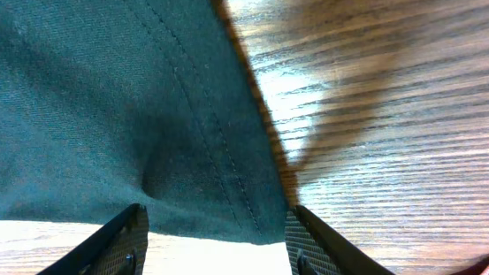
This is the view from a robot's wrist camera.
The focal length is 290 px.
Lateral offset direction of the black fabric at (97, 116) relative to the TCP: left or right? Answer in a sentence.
To reach the black fabric at (97, 116), the hand has to go left.
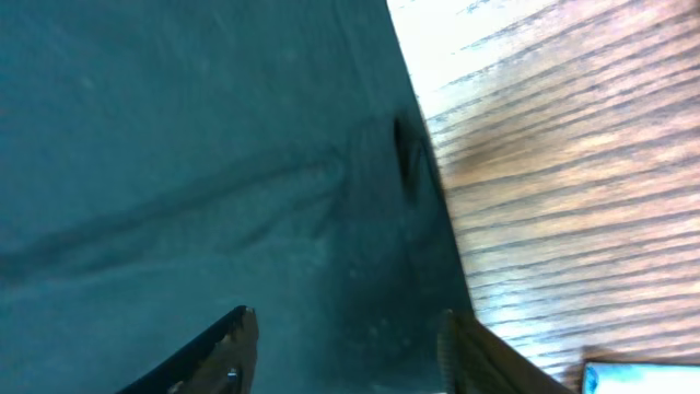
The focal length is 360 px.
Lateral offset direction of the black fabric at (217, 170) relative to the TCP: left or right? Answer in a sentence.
To reach the black fabric at (217, 170), the hand has to go left.
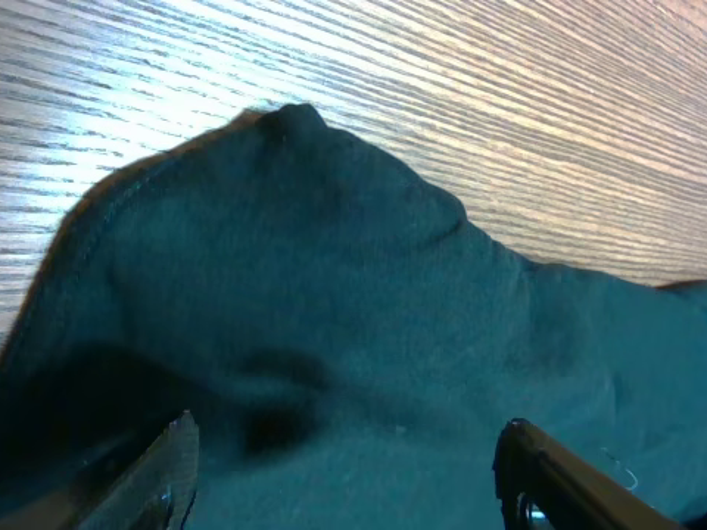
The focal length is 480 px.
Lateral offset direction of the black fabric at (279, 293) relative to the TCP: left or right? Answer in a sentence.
To reach the black fabric at (279, 293), the hand has to go left.
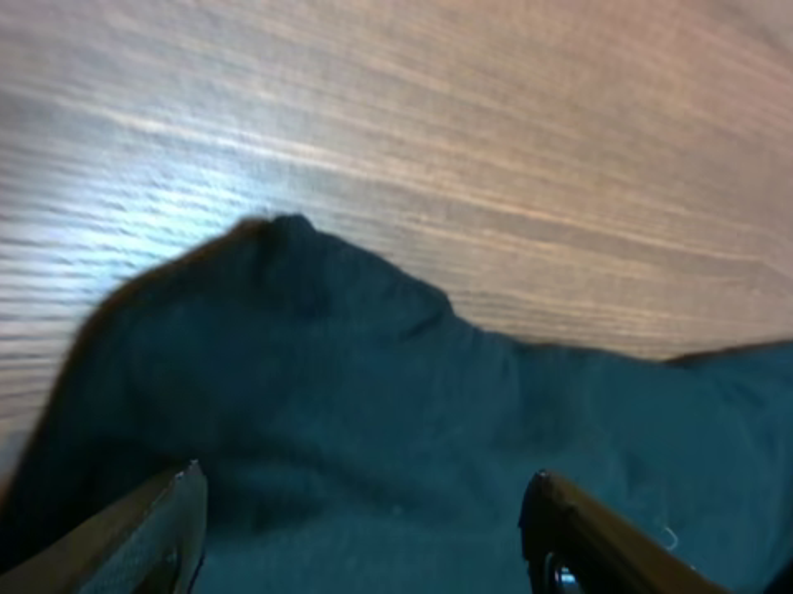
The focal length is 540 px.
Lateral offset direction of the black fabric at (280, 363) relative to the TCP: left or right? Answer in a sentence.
To reach the black fabric at (280, 363), the hand has to go left.
